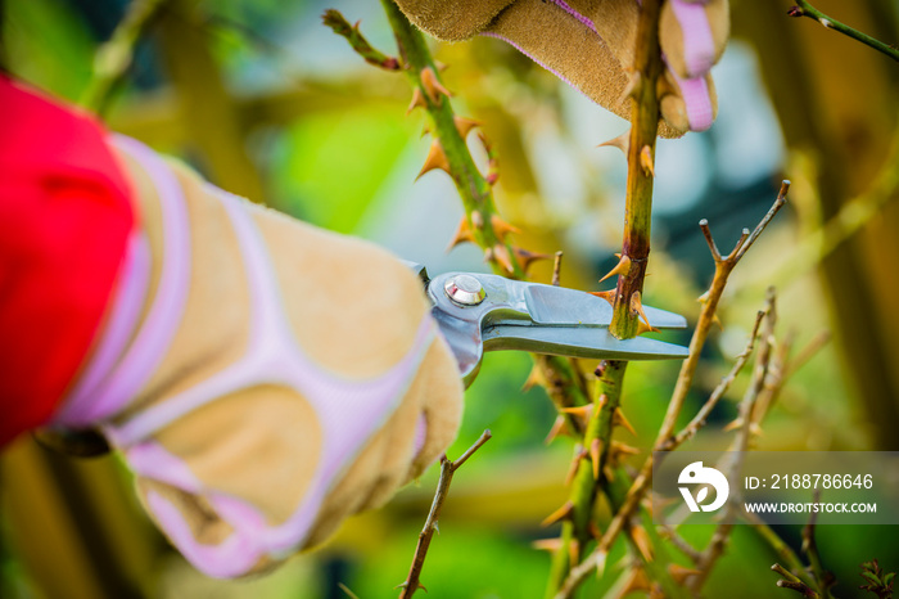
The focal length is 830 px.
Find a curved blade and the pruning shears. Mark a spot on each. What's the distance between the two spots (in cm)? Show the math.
Curved blade: at (581, 343), depth ≈ 26.2 cm
Pruning shears: at (533, 321), depth ≈ 27.2 cm
Offset across the image ≈ 1.6 cm
Depth offset = 27.2 − 26.2 = 1.0 cm
Total distance = √(offset across the image² + depth offset²) = √(1.6² + 1.0²) = 1.9 cm
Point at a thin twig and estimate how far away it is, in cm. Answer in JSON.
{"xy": [739, 450], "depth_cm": 31.0}
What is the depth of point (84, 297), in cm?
18.1
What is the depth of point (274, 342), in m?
0.20
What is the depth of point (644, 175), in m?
0.23
